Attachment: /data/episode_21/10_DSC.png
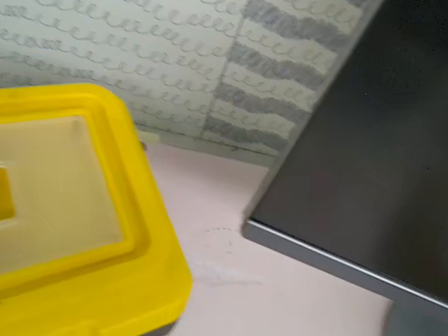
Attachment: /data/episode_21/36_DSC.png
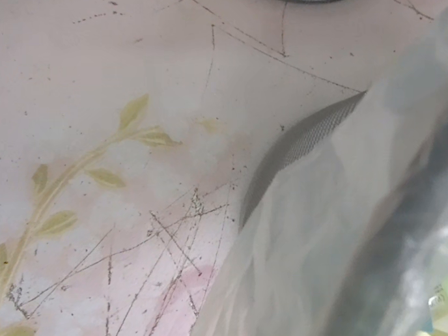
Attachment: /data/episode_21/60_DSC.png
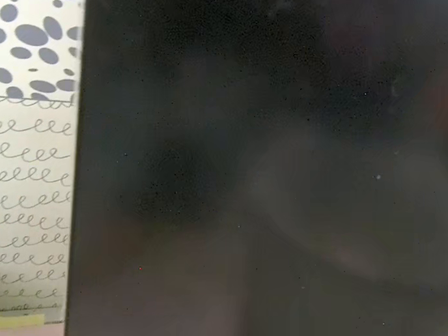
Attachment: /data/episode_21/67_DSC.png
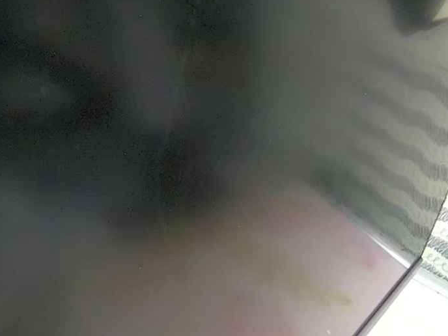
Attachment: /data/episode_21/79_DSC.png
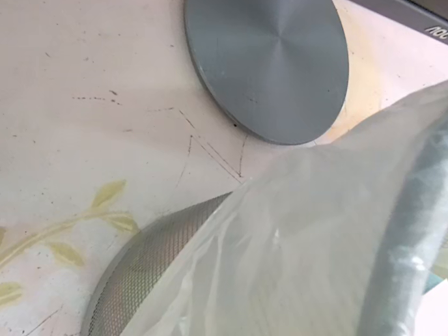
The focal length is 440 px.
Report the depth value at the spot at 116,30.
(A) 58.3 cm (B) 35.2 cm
(B) 35.2 cm
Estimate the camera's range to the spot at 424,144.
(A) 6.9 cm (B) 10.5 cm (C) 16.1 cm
(B) 10.5 cm
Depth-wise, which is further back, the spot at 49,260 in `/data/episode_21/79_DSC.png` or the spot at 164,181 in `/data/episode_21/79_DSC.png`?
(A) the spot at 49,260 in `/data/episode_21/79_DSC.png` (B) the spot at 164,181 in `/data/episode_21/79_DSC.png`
(B) the spot at 164,181 in `/data/episode_21/79_DSC.png`
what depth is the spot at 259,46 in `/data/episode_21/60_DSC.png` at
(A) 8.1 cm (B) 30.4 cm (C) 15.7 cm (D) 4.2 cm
(C) 15.7 cm
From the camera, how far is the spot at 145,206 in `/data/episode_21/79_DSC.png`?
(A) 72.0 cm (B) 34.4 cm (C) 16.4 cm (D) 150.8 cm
(B) 34.4 cm
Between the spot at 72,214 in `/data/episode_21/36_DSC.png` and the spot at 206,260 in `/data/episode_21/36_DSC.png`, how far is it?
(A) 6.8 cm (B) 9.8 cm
(B) 9.8 cm
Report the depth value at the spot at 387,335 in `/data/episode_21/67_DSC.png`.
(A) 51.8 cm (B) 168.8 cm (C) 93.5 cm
(A) 51.8 cm
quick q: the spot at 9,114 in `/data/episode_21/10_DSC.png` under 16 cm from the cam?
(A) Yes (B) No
(B) No
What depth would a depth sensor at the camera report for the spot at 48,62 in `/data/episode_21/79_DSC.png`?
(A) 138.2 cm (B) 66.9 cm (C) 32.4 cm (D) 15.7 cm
(C) 32.4 cm
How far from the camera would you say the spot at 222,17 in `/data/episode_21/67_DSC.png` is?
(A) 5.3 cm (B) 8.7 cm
(B) 8.7 cm
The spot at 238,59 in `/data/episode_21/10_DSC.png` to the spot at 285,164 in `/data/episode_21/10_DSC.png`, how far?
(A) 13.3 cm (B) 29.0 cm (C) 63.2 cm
(B) 29.0 cm
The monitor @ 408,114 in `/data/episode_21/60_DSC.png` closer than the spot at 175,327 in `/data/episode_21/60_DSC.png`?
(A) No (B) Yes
(B) Yes
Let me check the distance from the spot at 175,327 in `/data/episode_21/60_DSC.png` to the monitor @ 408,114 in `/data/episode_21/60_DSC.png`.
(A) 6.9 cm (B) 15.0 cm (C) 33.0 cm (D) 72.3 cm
(B) 15.0 cm
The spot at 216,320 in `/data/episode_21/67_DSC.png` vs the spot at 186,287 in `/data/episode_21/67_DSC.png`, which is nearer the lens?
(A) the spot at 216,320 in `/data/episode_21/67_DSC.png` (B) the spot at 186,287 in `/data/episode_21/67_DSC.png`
(B) the spot at 186,287 in `/data/episode_21/67_DSC.png`
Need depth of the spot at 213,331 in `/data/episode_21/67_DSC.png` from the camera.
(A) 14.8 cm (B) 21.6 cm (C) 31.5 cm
(A) 14.8 cm
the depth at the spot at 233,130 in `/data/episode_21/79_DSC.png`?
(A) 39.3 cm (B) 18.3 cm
(A) 39.3 cm
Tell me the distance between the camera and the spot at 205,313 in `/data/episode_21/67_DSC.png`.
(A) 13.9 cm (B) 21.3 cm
(A) 13.9 cm
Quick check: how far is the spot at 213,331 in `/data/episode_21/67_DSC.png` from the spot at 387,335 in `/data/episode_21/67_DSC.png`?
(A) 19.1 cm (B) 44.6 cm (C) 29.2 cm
(B) 44.6 cm
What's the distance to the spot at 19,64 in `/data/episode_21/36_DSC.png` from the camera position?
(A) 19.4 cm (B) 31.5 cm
(B) 31.5 cm
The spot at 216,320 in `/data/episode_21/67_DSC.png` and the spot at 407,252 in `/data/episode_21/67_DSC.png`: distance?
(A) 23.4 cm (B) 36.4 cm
(A) 23.4 cm
